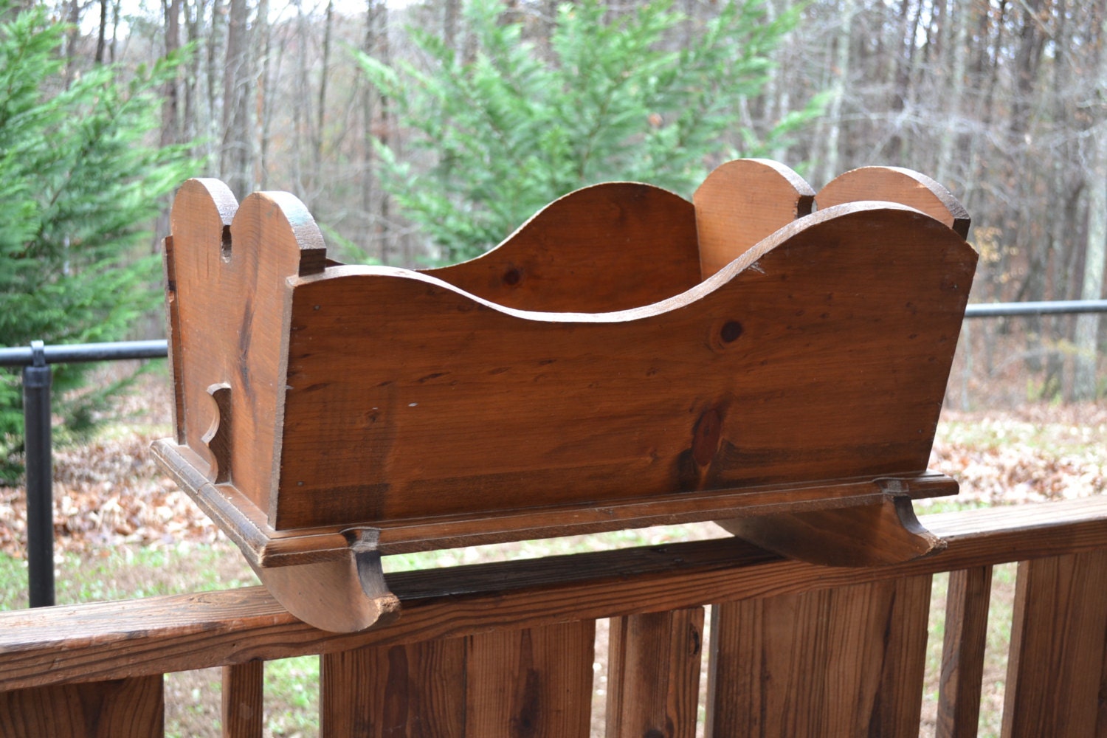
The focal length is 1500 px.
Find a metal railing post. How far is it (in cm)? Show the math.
Location: (39, 478)
Opposite edges: (35, 341), (41, 607)
Span in pixels = sqrt((41 - 35)^2 + (607 - 341)^2) = 266 px
True span ≈ 44.4 cm
Depth = focal length * true span / span in pixels = 1500 * 44.4 / 266 = 250.4 cm
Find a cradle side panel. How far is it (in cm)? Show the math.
Location: (626, 383)
Opposite edges: (288, 432), (958, 328)
Span in pixels = sqrt((958 - 288)^2 + (432 - 328)^2) = 678 px
True span ≈ 61.7 cm
Depth = focal length * true span / span in pixels = 1500 * 61.7 / 678 = 136.5 cm
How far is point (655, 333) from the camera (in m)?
1.348
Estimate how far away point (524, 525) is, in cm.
132.0
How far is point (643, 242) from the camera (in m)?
1.919
